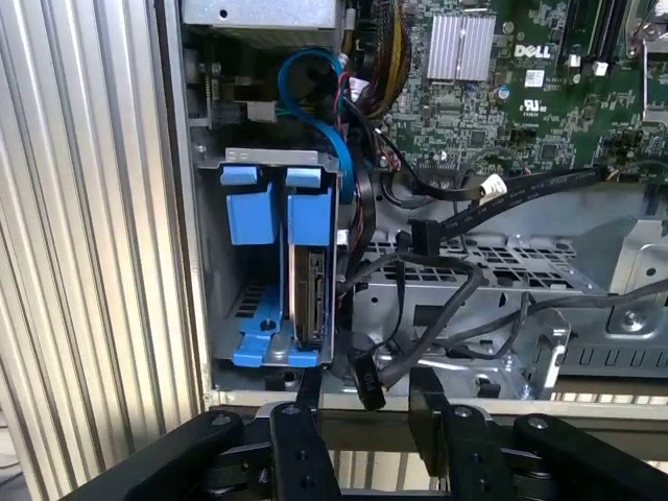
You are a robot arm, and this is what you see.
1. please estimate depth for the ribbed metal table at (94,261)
38.5 cm
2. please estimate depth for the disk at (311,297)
22.9 cm
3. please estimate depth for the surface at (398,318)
28.8 cm
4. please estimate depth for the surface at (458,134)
31.9 cm
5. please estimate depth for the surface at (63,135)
34.1 cm
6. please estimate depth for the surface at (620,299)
24.0 cm
